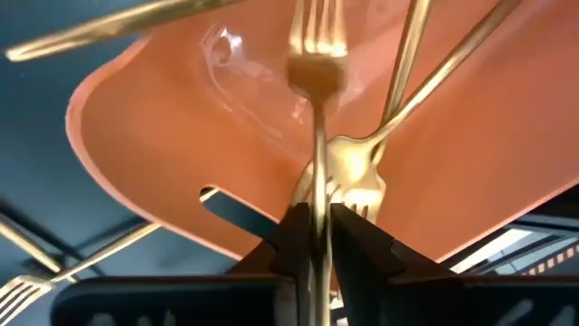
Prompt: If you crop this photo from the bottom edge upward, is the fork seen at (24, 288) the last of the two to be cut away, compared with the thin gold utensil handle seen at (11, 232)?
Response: no

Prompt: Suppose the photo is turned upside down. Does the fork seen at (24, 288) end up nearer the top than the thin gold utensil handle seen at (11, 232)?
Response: yes

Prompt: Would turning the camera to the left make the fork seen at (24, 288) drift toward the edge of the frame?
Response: no

